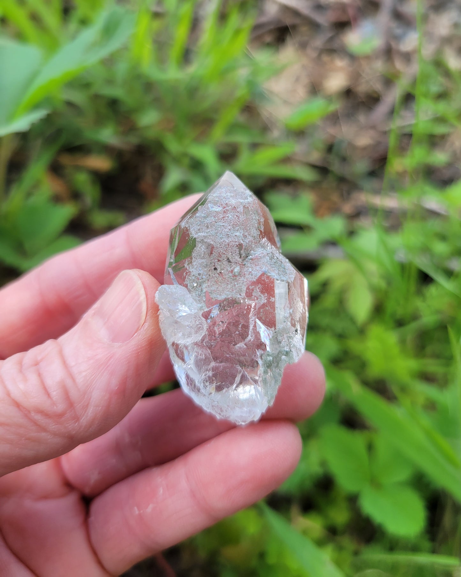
Which one is more in the foreground, pixel [236, 265] or the dry brown leaf seen at [87, 161]?
pixel [236, 265]
Which one is more in the foreground, pixel [227, 363] or pixel [79, 168]?
pixel [227, 363]
How far does the camera sit from pixel [141, 155], in inches?
15.4 in
Can you estimate how far pixel [227, 363] is from the dry brown leaf seen at [87, 161], in inches?
8.4 in
Between pixel [141, 155] and pixel [236, 265], how far is it, in inches?
8.0 in
